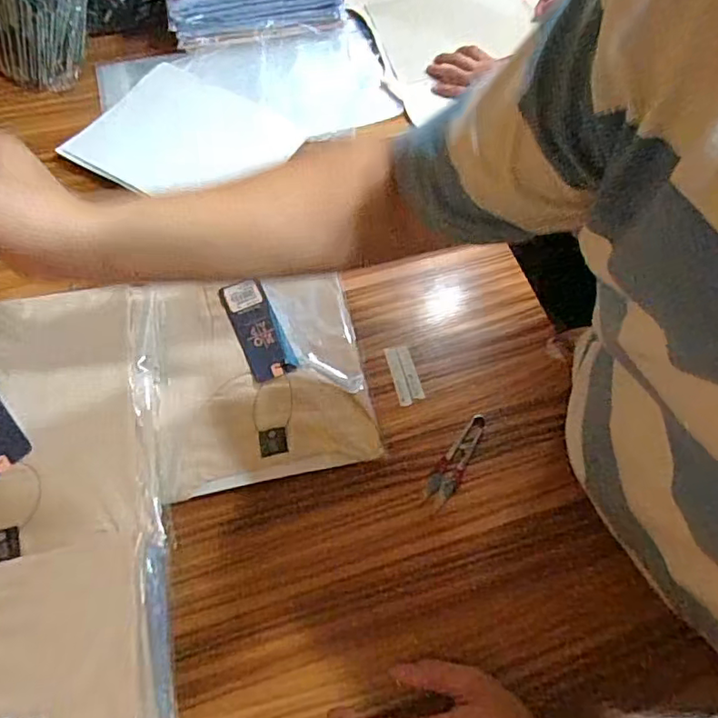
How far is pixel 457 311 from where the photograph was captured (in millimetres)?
625

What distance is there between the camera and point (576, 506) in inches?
21.45

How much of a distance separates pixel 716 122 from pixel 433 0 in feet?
2.733

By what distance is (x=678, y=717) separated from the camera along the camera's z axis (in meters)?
0.483

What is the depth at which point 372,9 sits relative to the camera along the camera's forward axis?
0.813 metres

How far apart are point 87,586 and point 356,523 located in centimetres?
22.4

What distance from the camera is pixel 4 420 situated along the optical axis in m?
0.465

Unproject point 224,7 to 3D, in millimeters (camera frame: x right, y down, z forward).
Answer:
(-189, -491, 708)

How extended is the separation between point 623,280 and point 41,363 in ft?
1.515

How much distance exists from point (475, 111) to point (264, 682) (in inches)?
17.89

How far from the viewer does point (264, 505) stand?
0.534 m

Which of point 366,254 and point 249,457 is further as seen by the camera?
point 249,457

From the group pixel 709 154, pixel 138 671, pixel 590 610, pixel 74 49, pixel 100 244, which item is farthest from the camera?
pixel 74 49

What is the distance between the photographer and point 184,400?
543 millimetres

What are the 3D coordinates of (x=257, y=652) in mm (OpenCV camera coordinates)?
(-83, 231, 491)

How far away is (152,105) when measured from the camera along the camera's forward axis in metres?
0.693

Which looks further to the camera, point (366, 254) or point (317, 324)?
point (317, 324)

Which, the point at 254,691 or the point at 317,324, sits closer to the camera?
the point at 254,691

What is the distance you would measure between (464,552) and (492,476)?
72 mm

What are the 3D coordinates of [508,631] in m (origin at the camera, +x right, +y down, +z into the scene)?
(0.123, 0.218, 0.505)

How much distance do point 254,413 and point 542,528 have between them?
11.11 inches

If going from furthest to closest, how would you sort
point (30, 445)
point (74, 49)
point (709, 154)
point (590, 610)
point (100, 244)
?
point (74, 49) > point (590, 610) > point (30, 445) > point (100, 244) > point (709, 154)

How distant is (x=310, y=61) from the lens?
2.548 feet
